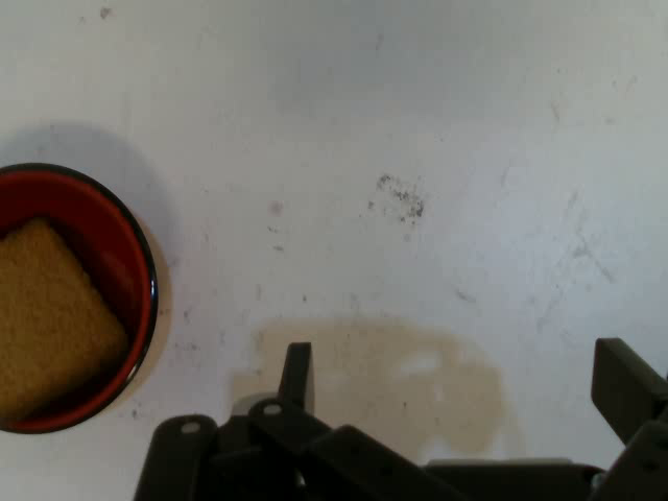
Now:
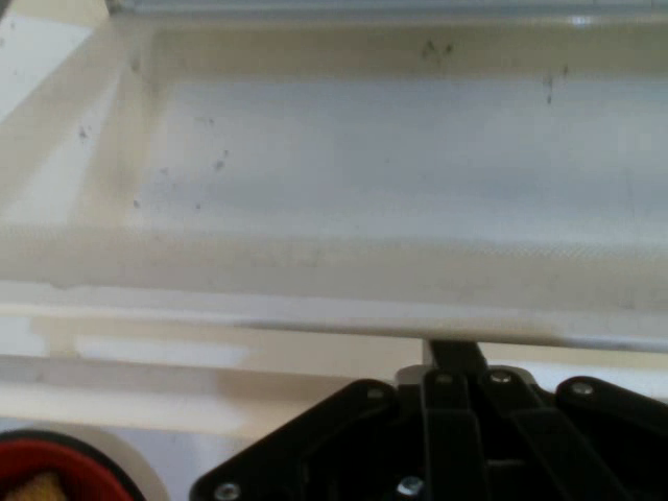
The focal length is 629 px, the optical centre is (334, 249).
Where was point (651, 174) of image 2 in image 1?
out of view
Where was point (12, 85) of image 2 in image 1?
out of view
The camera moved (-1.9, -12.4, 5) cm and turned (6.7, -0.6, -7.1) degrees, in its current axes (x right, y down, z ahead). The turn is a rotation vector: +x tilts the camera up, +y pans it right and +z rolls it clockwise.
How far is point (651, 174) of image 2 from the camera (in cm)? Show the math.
Match in image 1: out of view, so can't triangulate
Depth ~ 35.8 cm
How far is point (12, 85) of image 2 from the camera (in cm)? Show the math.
Match in image 1: out of view, so can't triangulate
Depth ~ 43.3 cm
